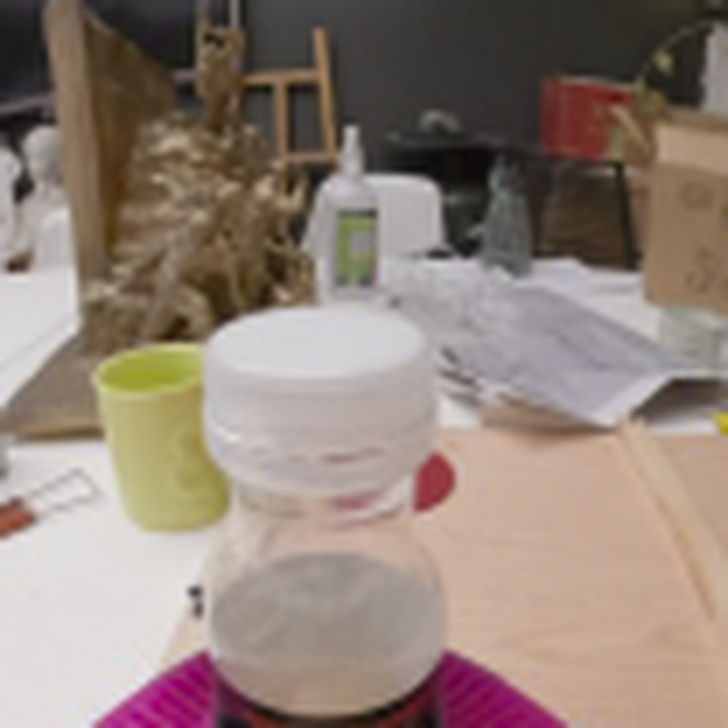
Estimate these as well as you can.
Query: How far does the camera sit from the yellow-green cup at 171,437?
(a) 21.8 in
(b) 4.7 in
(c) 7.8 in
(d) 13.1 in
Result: d
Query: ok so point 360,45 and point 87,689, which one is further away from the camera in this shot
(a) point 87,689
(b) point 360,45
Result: b
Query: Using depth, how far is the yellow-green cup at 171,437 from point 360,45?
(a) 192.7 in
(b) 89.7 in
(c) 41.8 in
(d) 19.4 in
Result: b
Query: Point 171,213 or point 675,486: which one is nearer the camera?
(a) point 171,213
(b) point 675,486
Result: b
